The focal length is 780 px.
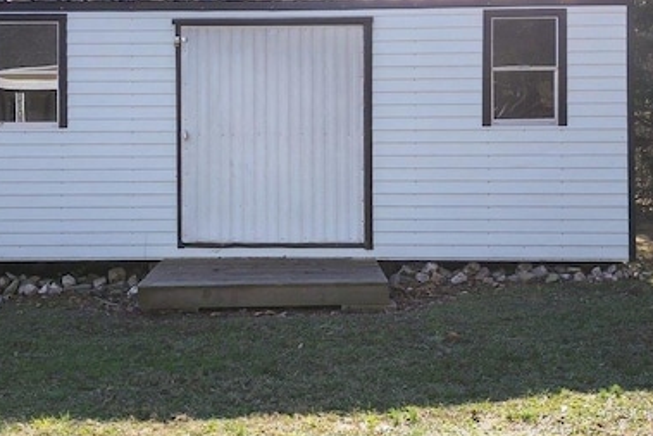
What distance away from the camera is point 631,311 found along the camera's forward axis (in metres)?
5.61

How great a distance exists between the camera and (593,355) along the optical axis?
15.1ft

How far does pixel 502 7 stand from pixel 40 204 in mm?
4287

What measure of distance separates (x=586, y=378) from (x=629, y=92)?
338 centimetres

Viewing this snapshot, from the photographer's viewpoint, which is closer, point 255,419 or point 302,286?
point 255,419

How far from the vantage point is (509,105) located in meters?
6.78

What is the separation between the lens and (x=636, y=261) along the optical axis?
24.5 ft

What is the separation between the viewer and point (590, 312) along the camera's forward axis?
18.3 feet

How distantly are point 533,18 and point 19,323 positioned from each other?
4.77 metres

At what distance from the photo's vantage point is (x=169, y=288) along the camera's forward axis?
5.72m

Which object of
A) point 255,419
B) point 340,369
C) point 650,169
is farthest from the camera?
point 650,169

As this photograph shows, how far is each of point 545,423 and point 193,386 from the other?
1.72 metres

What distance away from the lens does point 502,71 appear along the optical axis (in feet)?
21.9

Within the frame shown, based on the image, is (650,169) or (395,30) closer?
(395,30)

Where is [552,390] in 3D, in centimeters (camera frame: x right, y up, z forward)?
(111, -84, 404)

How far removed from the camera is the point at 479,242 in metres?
6.80

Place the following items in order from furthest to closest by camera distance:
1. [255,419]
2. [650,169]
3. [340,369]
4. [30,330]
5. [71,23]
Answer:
[650,169], [71,23], [30,330], [340,369], [255,419]

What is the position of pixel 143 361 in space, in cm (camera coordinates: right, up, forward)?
(-107, -83, 456)

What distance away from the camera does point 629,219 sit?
6.84m

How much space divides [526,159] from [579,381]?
9.63 ft

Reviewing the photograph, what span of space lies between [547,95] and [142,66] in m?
3.48

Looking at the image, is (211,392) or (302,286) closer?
(211,392)

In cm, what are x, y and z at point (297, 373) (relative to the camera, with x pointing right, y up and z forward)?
(-16, -84, 431)
